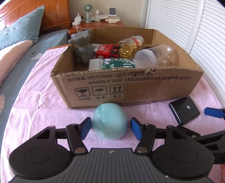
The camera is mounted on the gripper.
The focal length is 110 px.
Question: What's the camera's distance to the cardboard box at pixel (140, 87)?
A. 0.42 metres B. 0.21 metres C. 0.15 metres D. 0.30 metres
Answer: C. 0.15 metres

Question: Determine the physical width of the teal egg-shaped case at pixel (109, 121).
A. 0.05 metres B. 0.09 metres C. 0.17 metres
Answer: A. 0.05 metres

